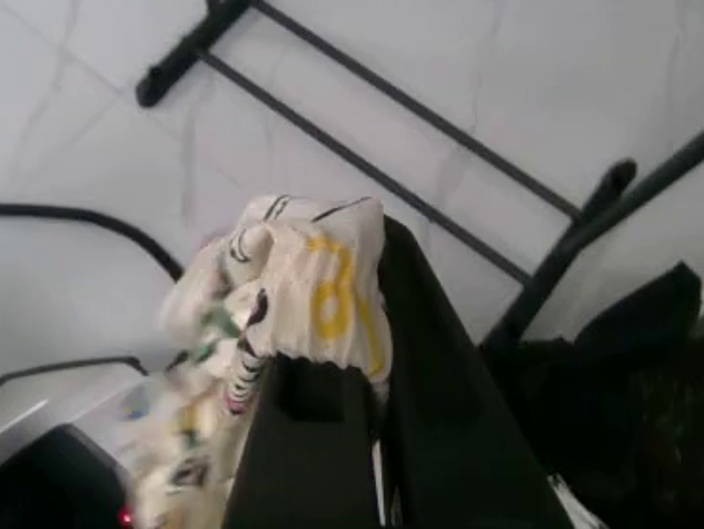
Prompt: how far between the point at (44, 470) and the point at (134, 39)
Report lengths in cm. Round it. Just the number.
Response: 78

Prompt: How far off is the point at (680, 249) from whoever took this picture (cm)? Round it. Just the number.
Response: 104

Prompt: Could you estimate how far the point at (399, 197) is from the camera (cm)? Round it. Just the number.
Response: 103

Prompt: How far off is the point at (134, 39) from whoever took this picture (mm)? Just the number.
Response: 1086

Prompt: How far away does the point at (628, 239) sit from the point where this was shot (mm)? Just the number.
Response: 1039

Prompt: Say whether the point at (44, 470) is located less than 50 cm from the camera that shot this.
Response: no

